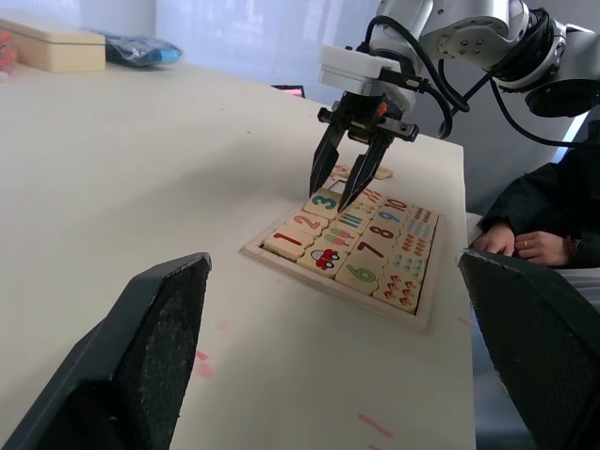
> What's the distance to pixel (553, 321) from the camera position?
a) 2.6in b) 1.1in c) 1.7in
a) 2.6in
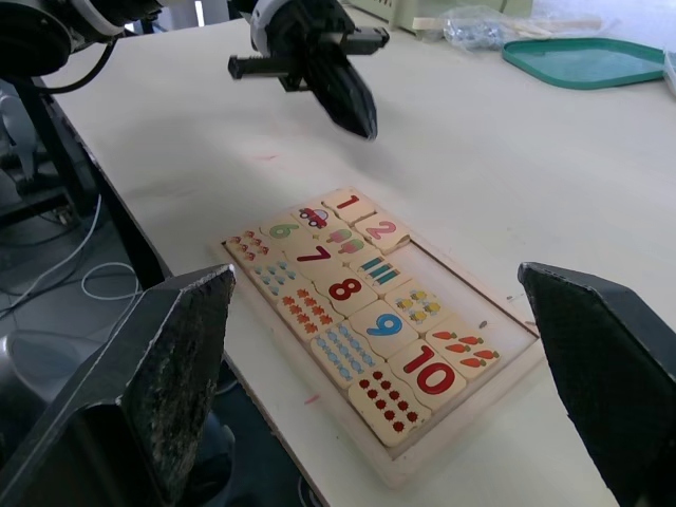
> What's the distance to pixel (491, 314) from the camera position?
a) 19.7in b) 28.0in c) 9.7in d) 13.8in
c) 9.7in
